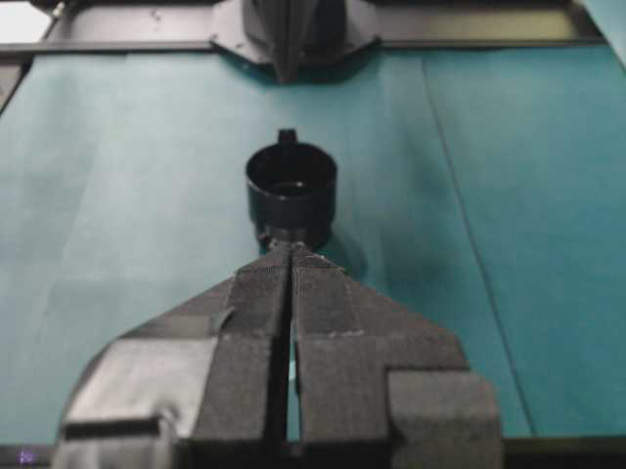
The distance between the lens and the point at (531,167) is 58.5 centimeters.
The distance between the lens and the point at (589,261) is 49.9 centimeters.
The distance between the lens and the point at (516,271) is 49.1 centimeters.
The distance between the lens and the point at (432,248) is 50.9 centimeters.
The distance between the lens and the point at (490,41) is 75.9 centimeters.
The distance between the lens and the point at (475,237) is 51.9 centimeters.
